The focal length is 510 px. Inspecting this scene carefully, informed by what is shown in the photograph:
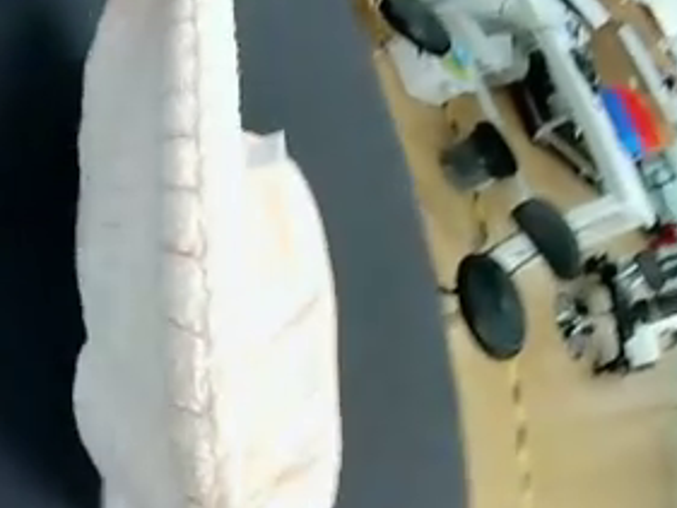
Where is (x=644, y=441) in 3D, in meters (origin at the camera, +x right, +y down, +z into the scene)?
(2.110, 1.065, 2.770)

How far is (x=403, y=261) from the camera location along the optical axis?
519mm

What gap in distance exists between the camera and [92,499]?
0.255 m

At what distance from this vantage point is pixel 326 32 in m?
0.614

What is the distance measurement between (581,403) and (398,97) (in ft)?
5.425

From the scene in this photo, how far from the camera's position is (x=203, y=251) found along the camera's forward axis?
0.117 m

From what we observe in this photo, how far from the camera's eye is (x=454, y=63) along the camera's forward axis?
6.928ft

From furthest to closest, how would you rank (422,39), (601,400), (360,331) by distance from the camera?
(601,400) → (422,39) → (360,331)

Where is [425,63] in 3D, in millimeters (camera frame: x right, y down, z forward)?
(397, -814, 2050)

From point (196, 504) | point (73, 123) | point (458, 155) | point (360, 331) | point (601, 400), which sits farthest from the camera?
point (601, 400)

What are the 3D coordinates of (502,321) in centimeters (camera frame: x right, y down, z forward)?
(44.6, 16.1, 131.4)

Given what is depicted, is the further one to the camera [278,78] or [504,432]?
[504,432]

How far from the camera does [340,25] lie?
64.4cm

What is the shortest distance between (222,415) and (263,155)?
34.4 centimetres

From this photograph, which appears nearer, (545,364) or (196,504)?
(196,504)

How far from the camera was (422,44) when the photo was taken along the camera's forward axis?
1.526 meters

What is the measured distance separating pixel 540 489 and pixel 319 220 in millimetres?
1855

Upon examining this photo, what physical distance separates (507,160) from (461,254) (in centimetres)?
44.6

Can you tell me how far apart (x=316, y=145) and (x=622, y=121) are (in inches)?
66.31

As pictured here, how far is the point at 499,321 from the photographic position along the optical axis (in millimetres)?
1306

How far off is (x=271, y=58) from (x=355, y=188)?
0.169 meters

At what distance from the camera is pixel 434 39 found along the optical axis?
1559 millimetres
